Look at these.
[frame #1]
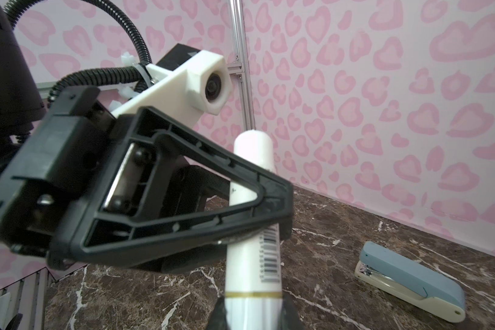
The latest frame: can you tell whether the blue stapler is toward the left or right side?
Right
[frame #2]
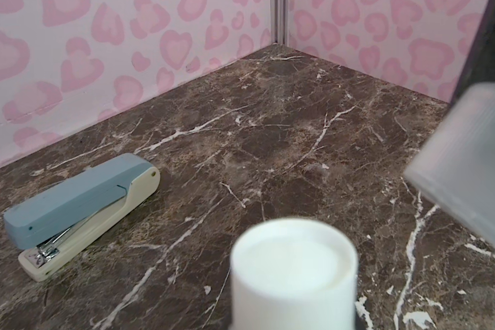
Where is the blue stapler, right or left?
Left
